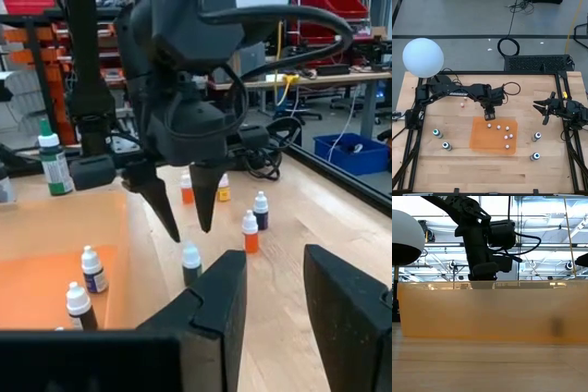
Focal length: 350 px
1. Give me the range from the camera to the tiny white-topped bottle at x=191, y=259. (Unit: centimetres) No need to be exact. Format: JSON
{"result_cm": 34}
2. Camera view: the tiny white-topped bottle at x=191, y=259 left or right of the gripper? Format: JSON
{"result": "left"}
